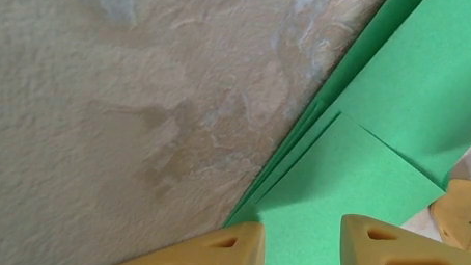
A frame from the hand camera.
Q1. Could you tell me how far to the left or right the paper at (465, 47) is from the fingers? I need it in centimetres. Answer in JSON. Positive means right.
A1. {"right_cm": 4.7}

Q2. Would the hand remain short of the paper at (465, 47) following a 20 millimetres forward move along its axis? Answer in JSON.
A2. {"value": true}

